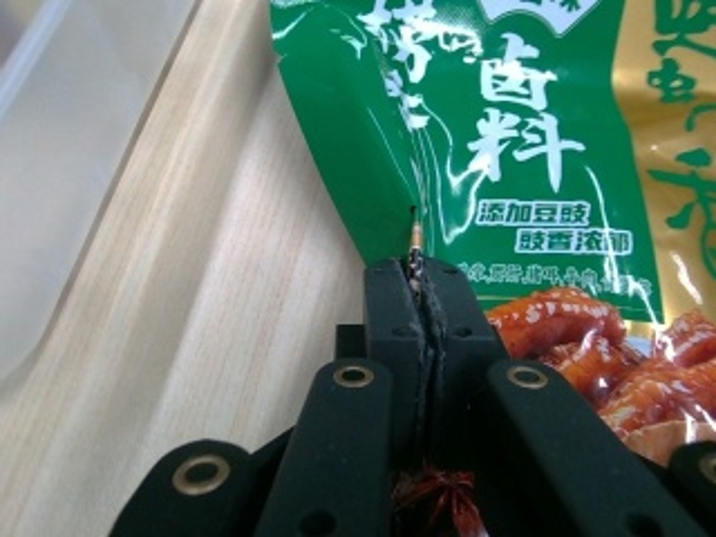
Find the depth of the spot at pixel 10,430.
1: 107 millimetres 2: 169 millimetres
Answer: 1
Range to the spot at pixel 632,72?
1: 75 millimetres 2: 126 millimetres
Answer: 2
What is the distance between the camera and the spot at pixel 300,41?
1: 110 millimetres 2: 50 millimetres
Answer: 1
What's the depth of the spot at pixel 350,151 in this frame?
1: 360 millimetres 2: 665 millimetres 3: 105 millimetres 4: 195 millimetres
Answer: 3
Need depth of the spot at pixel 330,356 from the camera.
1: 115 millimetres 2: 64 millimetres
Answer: 1
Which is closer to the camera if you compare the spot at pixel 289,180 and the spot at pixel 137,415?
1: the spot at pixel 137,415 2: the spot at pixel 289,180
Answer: 1
